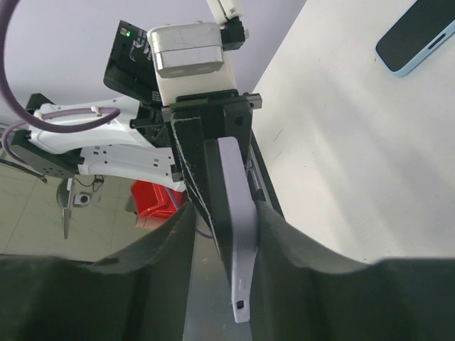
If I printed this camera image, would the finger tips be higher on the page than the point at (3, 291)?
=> yes
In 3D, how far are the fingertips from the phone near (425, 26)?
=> approx 343 mm
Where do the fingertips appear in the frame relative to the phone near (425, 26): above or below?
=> below
